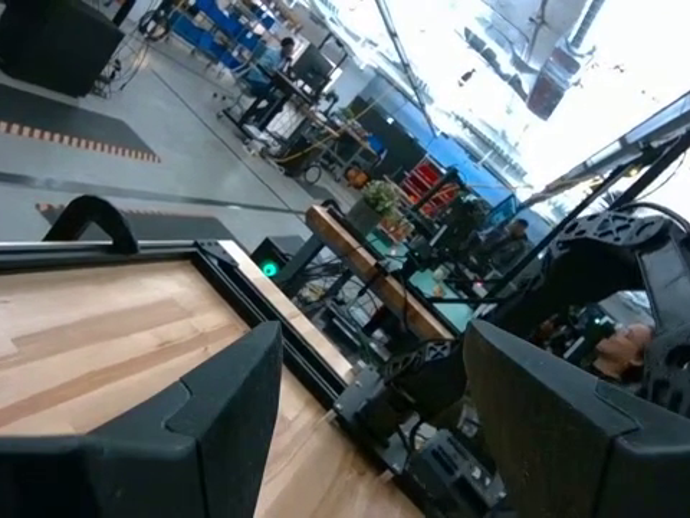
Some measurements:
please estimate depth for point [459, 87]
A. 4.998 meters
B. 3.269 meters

A. 4.998 meters

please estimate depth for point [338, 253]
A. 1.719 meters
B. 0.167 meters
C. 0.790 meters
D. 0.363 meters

A. 1.719 meters

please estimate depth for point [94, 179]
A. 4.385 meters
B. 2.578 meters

B. 2.578 meters

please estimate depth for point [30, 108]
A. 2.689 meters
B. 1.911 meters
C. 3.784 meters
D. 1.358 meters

A. 2.689 meters

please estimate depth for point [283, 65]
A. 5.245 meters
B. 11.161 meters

A. 5.245 meters

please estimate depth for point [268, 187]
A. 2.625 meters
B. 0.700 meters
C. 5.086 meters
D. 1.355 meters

C. 5.086 meters

